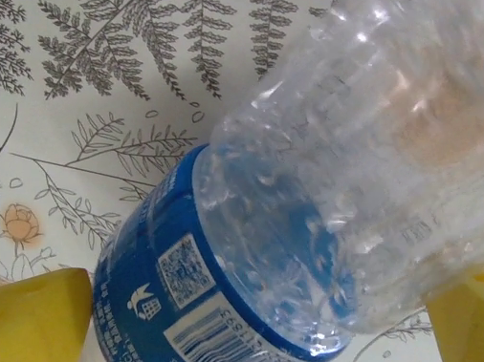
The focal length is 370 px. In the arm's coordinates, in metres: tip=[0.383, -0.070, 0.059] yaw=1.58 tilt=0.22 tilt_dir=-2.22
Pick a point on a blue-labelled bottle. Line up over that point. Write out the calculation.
Blue-labelled bottle: at (322, 156)
Where the gripper would land: (256, 282)
Gap right in the image ≈ 0.016 m
Gap up in the image ≈ 0.023 m
Image right, in the arm's axes = (cos(yaw), sin(yaw)) = (cos(1.58), sin(1.58)) = (-0.009, 1.000)
Image up, in the arm's axes = (-sin(yaw), cos(yaw)) = (-1.000, -0.009)
Move = gap right · image right + gap up · image up = 0.016 · (-0.009, 1.000) + 0.023 · (-1.000, -0.009) = (-0.023, 0.016) m
Goal = tip + move = (0.383, -0.070) + (-0.023, 0.016) = (0.360, -0.054) m
Length of the move = √((-0.023)² + 0.016²) = 0.028 m
Lined up before moving (within 0.02 m)? 0.028 ≥ 0.02, so no
